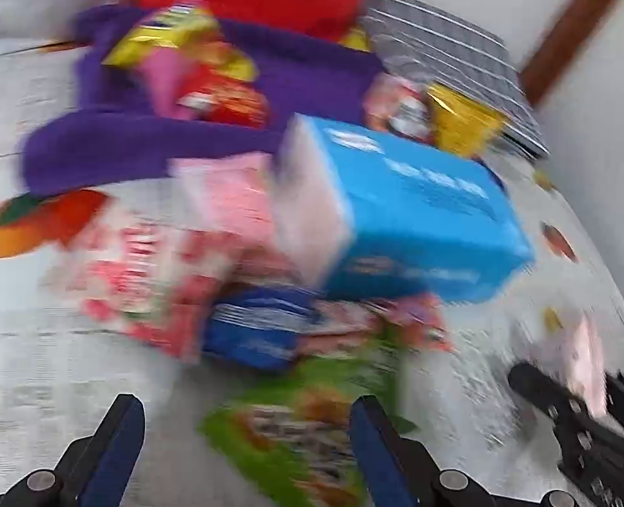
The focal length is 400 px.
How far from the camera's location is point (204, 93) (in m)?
0.228

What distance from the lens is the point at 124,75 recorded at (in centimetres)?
23.3

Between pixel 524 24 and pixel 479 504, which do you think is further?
pixel 524 24

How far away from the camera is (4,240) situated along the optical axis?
0.499ft

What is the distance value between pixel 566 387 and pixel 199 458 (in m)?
0.185

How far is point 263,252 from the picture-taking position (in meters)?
0.199

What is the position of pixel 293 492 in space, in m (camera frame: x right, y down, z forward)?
(-0.004, 0.090, 0.130)

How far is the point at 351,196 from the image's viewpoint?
0.180 m

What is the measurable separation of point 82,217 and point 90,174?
27mm

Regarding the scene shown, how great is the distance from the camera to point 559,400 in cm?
16.5

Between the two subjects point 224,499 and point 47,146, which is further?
point 47,146

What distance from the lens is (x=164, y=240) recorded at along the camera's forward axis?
0.527 feet

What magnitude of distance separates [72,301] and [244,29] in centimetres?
32.3

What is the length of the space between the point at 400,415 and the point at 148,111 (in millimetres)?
235

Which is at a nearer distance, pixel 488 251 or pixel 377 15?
pixel 488 251

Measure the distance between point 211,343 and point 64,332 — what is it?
6.6 cm

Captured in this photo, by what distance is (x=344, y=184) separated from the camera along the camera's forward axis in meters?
0.184

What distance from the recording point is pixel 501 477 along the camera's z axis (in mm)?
184

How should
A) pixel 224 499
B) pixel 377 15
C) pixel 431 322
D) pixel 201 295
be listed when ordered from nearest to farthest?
1. pixel 224 499
2. pixel 201 295
3. pixel 431 322
4. pixel 377 15

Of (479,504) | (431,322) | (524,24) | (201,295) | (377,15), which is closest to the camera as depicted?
(479,504)

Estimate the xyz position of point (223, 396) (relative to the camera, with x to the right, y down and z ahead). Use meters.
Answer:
(-0.036, 0.060, 0.156)

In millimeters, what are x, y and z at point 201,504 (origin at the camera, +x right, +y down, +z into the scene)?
(-39, 93, 122)

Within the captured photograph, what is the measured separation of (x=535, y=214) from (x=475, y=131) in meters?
0.189
